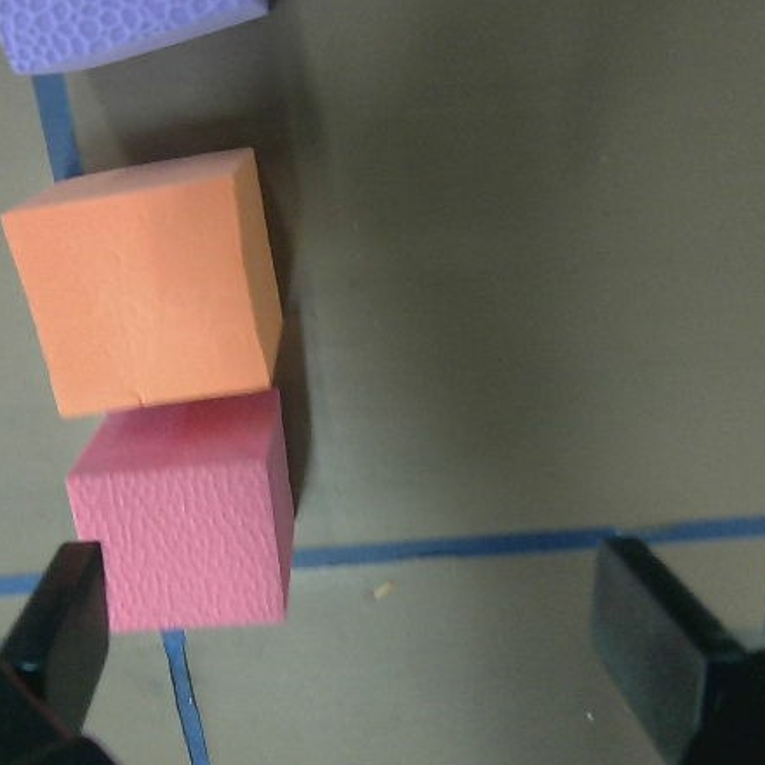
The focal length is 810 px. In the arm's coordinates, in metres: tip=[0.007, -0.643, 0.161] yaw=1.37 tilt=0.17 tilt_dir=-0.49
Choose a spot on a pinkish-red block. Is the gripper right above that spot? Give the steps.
Pinkish-red block: pixel (181, 489)
Where the gripper would land: (349, 335)
Error right in the picture ≈ -0.050 m
Error up in the picture ≈ -0.027 m
Picture right, in the arm's axes = (cos(yaw), sin(yaw)) = (cos(1.37), sin(1.37)) = (0.199, 0.980)
Picture up, in the arm's axes = (-sin(yaw), cos(yaw)) = (-0.980, 0.199)
Move = error right · picture right + error up · picture up = -0.050 · (0.199, 0.980) + (-0.027) · (-0.980, 0.199) = (0.017, -0.054) m
Target = tip + move = (0.007, -0.643) + (0.017, -0.054) = (0.024, -0.697) m
Distance to move = √(0.017² + (-0.054)²) = 0.057 m
Lined up (within 0.02 m)? 0.057 ≥ 0.02, so no
